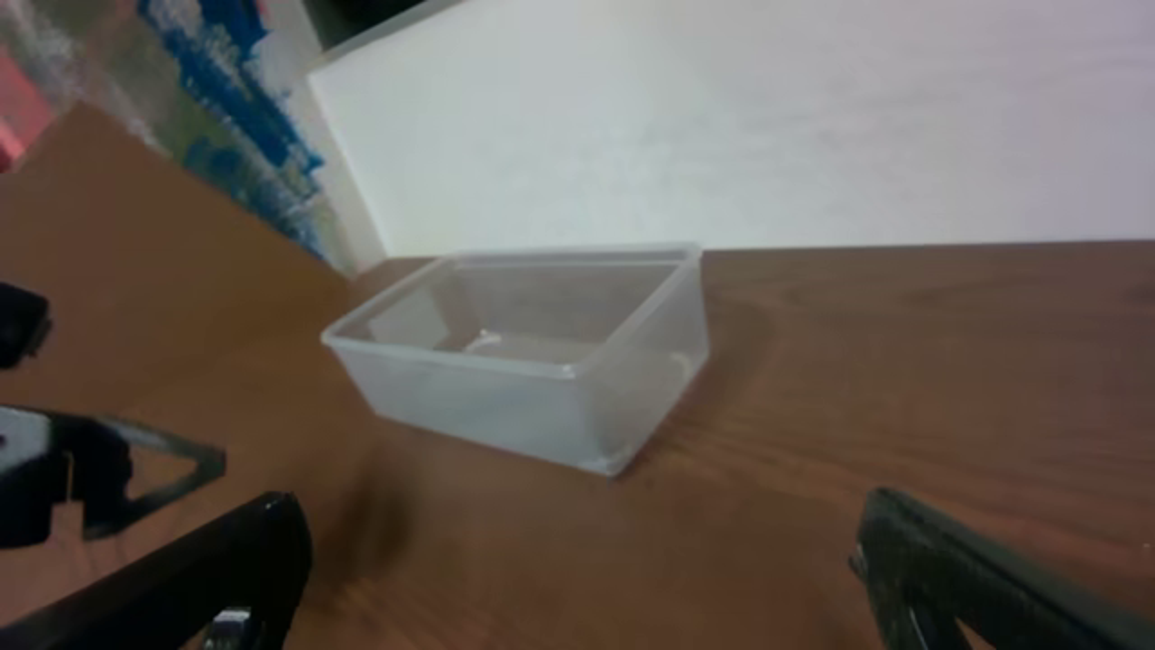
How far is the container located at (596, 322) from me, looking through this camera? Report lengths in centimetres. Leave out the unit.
56.0
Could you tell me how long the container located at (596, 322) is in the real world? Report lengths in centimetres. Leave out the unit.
31.4
